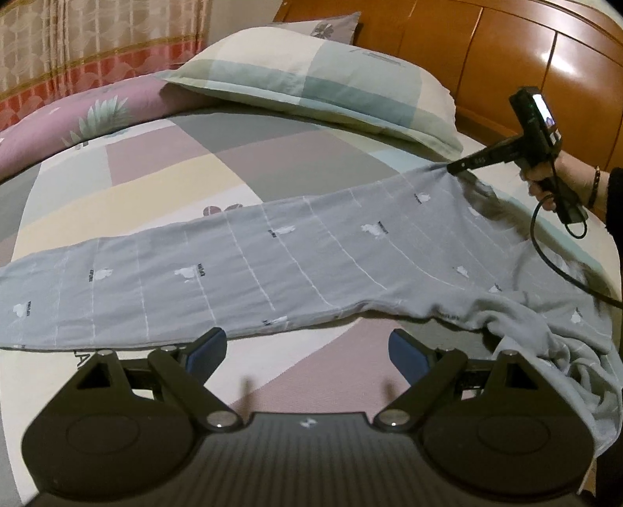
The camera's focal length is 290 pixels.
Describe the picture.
A black gripper is in front of a bed with checkered bedding and a strip of grey patterned cloth, while a hand at the right holds a black handheld device with a cable against the cloth.
From pixel 434,71, how far is the bed at 162,163? I need it in inches.
33.9
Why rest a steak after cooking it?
To keep it juicy
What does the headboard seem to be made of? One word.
Wood
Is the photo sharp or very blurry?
Fairly sharp
